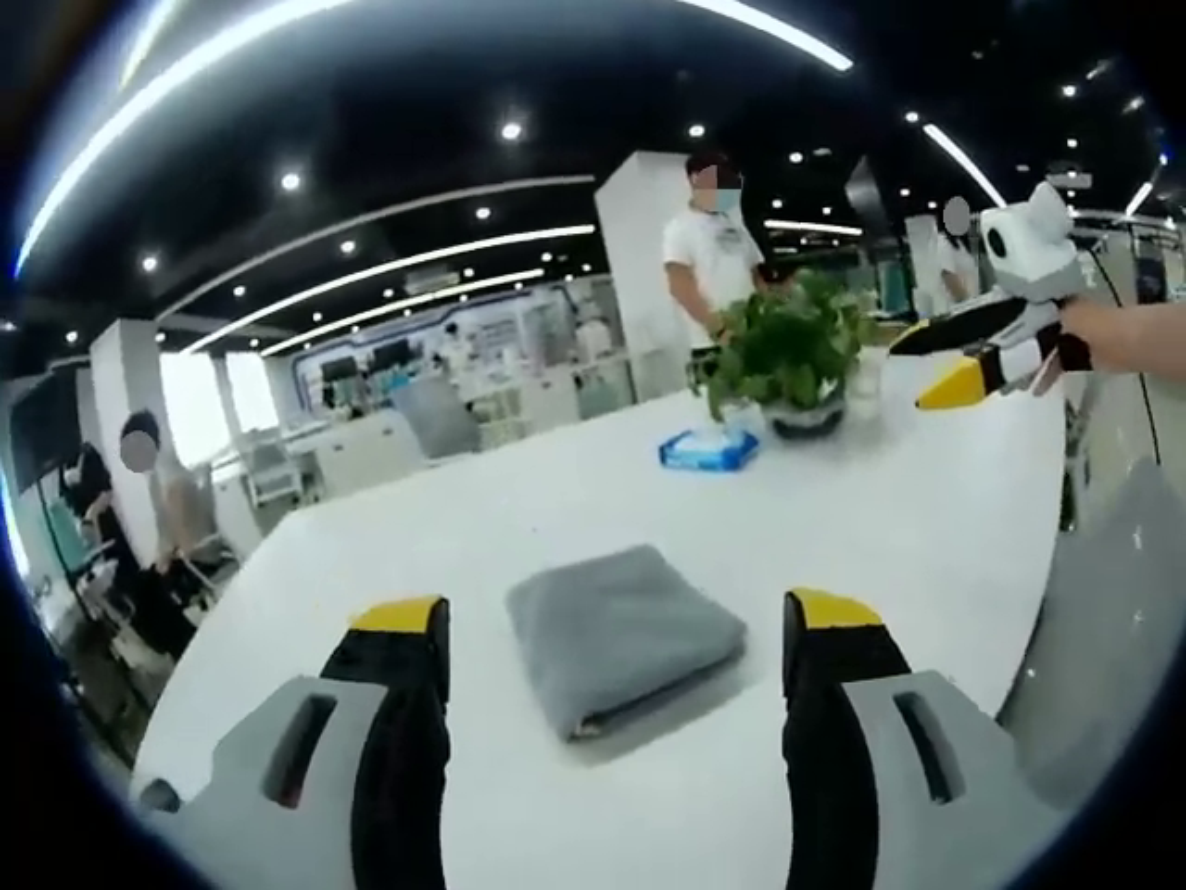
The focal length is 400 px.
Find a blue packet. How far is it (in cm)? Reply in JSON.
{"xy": [710, 449], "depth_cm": 68.1}
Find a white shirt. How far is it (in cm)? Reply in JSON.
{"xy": [712, 241], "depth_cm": 153.7}
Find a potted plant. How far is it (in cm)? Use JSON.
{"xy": [799, 355], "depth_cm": 62.0}
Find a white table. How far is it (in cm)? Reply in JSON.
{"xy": [556, 490], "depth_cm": 75.0}
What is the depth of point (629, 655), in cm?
26.7
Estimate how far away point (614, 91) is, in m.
2.293
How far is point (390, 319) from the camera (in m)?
4.904
